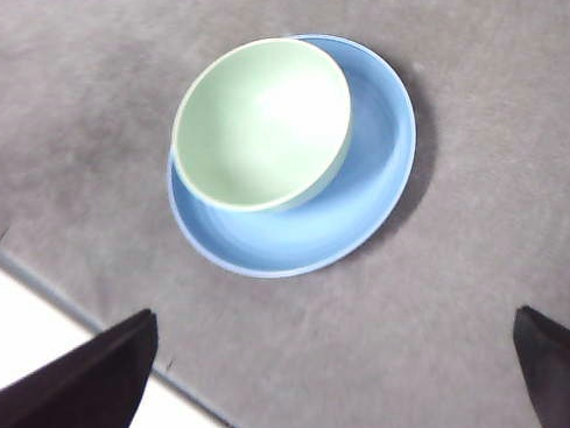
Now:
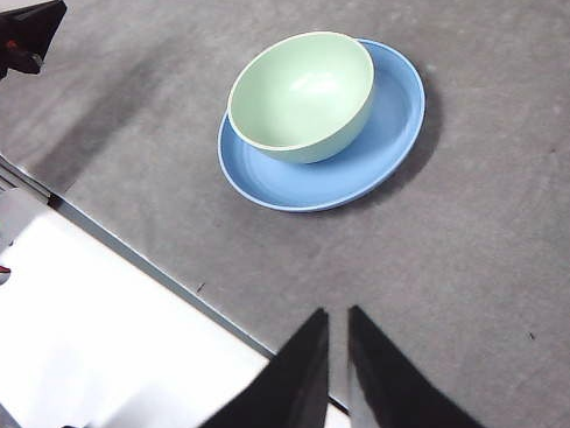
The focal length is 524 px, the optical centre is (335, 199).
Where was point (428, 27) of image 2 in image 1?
[410, 7]
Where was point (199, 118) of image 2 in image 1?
[144, 140]
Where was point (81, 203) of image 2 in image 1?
[20, 255]
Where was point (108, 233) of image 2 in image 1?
[56, 295]
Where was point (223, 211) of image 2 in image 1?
[185, 265]
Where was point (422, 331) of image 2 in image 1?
[433, 422]
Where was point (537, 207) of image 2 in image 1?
[560, 258]
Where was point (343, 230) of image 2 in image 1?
[329, 290]
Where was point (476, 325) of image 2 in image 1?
[495, 415]
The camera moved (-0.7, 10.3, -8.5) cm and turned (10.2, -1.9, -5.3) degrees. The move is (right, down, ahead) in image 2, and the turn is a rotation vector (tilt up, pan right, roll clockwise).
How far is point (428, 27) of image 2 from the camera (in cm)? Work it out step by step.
In image 1: (410, 7)
Lens distortion: small
Corrected for the turn = (410, 7) rotated by (-10.2, 1.9, 5.3) degrees = (437, 115)
Shift in y = 115 - 27 = 88 px
Pixels from centre = 115 - 199 = -84 px
Depth = (focal length · move down - pixels from centre · move ahead) / shift = (524 · 10.3 - (-84) · (-8.5)) / 88 = (5397.2 - 714) / 88 = 4683.2 / 88 = 53.2 cm
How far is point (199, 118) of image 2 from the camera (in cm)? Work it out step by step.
In image 1: (144, 140)
Lens distortion: small
Corrected for the turn = (144, 140) rotated by (-10.2, 1.9, 5.3) degrees = (167, 217)
Shift in y = 217 - 118 = 99 px
Pixels from centre = 217 - 199 = 18 px
Depth = (focal length · move down - pixels from centre · move ahead) / shift = (524 · 10.3 - 18 · (-8.5)) / 99 = (5397.2 - (-153)) / 99 = 5550.2 / 99 = 56.1 cm
